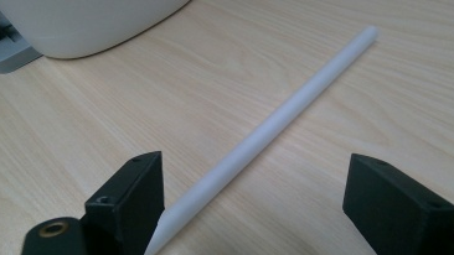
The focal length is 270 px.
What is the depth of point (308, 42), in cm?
20.7
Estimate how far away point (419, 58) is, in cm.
18.7
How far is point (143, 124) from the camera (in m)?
0.172
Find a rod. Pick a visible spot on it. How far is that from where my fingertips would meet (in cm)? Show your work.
Where the fingertips would meet: pixel (249, 164), depth ≈ 11.2 cm
Rod: pixel (176, 217), depth ≈ 12.8 cm
Ahead = object depth − fingertip depth = 12.8 − 11.2 = 1.6 cm
Right of the fingertips ≈ -3.3 cm
Down from the fingertips ≈ 2.6 cm
Total distance = √(ahead² + right² + down²) = √(1.6² + (-3.3)² + 2.6²) = 4.5 cm
